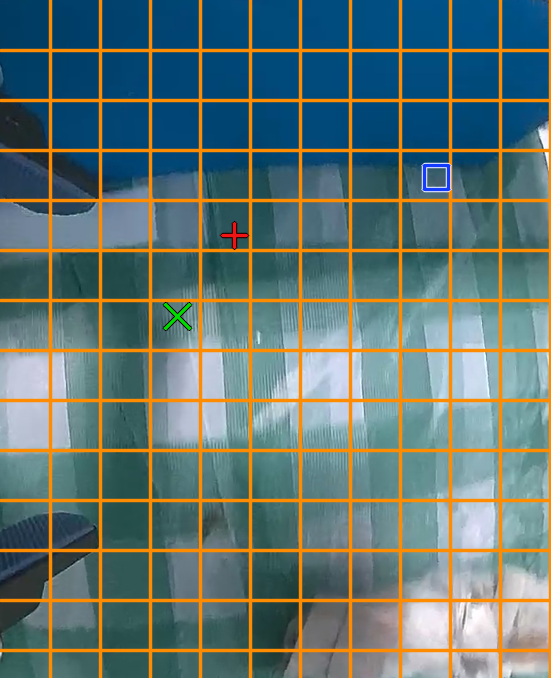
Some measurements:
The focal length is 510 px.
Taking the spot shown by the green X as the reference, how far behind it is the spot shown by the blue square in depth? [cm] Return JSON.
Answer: {"result_cm": 2.8}
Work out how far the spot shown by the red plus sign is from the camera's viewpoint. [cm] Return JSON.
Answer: {"result_cm": 18.6}
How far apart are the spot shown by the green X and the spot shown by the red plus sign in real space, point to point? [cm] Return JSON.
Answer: {"result_cm": 3.7}
